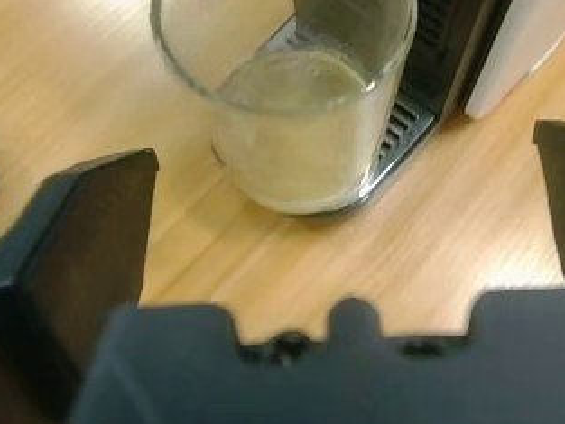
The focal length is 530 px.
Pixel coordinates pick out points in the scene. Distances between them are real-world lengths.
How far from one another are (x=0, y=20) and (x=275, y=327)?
0.210 metres

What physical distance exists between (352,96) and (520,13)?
71 millimetres

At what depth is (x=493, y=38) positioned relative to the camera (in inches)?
7.17

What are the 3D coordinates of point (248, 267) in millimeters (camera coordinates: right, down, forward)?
(-14, 23, 229)

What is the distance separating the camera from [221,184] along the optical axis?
0.244 metres

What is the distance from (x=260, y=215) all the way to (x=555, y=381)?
0.193 metres

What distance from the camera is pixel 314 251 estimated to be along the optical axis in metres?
0.230

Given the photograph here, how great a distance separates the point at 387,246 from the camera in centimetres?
22.8

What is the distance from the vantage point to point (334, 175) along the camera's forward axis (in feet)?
0.632

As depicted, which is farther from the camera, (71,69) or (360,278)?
(71,69)

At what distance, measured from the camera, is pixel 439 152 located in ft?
0.790

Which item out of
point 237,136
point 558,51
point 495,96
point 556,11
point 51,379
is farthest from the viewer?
point 558,51

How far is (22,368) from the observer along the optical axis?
0.084 metres

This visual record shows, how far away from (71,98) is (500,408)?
259mm

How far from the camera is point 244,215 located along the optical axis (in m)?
0.237

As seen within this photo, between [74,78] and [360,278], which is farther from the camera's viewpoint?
[74,78]

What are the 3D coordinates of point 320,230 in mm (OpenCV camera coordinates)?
(17, 8, 233)

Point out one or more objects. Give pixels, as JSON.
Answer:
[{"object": "coffee", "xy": [293, 94]}]
